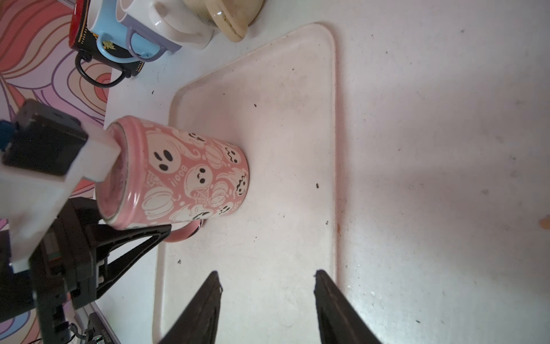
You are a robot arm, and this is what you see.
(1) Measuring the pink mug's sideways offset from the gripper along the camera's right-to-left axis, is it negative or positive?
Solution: Positive
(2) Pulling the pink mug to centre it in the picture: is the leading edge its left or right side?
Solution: Right
